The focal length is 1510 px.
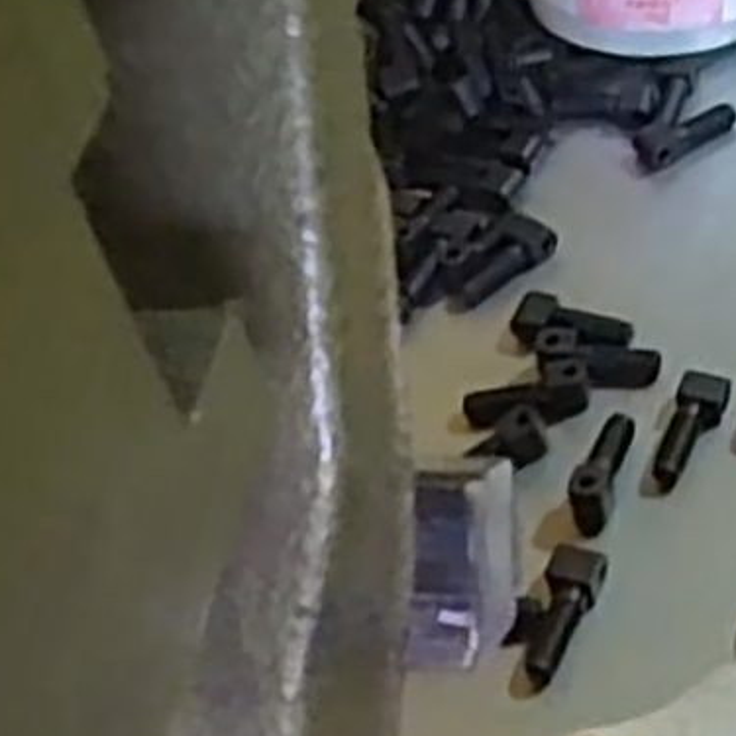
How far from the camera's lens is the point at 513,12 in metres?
0.545

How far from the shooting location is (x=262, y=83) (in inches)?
5.69

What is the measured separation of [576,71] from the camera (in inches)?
20.70

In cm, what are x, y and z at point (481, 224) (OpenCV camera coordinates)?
(3.6, -4.6, 47.8)

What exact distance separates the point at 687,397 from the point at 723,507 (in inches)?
1.30

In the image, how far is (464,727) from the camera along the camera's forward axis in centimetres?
37.0

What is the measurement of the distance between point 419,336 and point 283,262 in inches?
12.52

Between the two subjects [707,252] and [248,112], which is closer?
[248,112]

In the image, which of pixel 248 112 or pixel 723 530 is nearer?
pixel 248 112

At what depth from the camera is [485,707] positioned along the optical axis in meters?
0.373

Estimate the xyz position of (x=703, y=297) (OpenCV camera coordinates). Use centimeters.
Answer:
(10.1, -2.1, 44.8)

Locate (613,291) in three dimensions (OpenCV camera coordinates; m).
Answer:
(0.074, -0.023, 0.451)

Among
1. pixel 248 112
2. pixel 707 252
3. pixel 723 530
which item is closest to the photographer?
pixel 248 112

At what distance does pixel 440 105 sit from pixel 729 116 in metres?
0.099

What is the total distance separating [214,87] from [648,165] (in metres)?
0.364

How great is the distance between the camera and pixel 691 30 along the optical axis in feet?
1.682

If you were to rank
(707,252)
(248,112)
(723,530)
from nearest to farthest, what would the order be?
(248,112) → (723,530) → (707,252)

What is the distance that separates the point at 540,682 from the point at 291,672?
0.225 metres

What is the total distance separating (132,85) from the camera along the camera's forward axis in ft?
0.488

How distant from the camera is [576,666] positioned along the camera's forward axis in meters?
0.379

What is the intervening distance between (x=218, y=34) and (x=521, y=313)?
30.9 cm

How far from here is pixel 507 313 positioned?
1.495 feet
